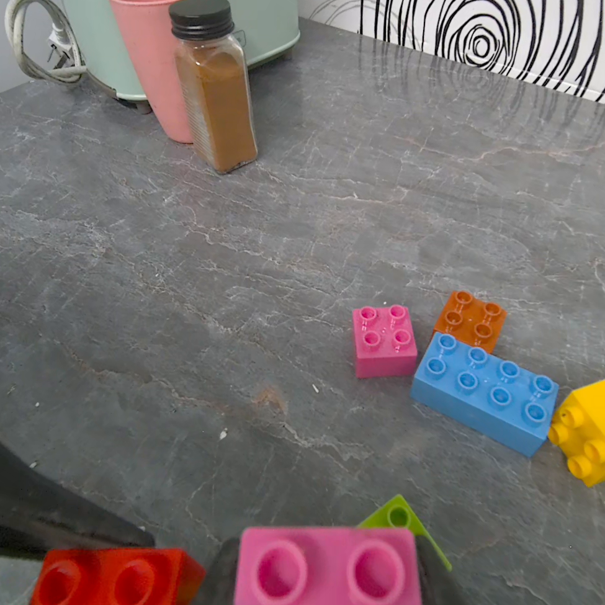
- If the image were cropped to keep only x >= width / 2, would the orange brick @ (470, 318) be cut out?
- no
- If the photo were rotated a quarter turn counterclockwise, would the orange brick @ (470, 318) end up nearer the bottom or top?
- top
